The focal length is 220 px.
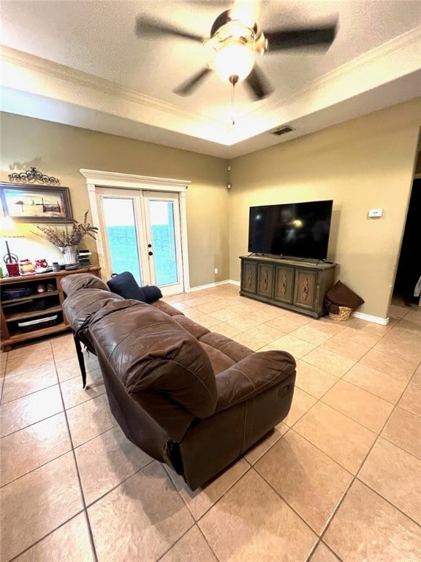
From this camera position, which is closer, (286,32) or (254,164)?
(286,32)

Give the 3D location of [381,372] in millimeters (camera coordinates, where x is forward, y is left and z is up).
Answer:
(2102, -1623, -862)

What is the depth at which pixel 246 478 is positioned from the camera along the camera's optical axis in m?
1.24

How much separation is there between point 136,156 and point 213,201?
1720 millimetres

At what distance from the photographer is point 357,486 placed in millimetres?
1201

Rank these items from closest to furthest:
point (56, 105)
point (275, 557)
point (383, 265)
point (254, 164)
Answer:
point (275, 557) → point (56, 105) → point (383, 265) → point (254, 164)

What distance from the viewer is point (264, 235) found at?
3928 mm

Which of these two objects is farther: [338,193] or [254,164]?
[254,164]

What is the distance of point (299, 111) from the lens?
2875 millimetres

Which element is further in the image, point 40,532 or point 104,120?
point 104,120

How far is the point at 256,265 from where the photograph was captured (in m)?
4.04

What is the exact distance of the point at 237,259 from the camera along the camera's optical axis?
510cm

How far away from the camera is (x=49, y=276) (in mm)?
2650

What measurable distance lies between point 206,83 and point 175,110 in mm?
754

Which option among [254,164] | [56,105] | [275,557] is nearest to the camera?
[275,557]

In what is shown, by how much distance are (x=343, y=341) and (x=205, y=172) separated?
3835 millimetres

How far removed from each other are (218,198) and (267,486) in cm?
463

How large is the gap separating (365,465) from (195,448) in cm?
108

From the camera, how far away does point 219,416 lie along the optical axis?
1.04 meters

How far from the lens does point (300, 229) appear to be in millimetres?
3416

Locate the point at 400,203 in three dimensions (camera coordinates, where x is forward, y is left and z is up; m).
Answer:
(2.73, -2.33, 0.96)

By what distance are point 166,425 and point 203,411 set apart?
0.15 meters

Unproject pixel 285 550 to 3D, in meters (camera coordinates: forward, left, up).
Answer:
(0.96, -0.33, -1.17)
